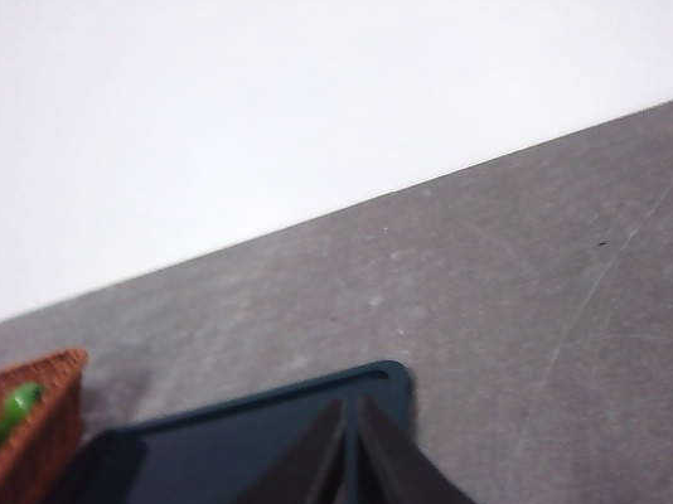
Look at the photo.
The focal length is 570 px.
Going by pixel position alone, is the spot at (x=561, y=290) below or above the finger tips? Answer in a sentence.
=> The spot at (x=561, y=290) appears above the finger tips in the camera image.
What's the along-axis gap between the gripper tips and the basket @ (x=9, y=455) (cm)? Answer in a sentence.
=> Along the gripper's pointing direction, the basket @ (x=9, y=455) lies ahead of the fingertips by 19.6 centimetres.
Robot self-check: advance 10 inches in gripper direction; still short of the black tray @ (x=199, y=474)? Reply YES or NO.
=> NO.
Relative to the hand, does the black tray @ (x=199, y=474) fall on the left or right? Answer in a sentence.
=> Relative to the gripper, the black tray @ (x=199, y=474) is on the left.
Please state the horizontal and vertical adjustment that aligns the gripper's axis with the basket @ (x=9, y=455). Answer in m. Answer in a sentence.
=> The sideways and vertical offset from the gripper's axis to the basket @ (x=9, y=455) is 0.218 metres left and 0.168 metres down.
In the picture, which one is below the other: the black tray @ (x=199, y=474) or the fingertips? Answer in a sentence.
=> In the picture, the black tray @ (x=199, y=474) is below the fingertips.
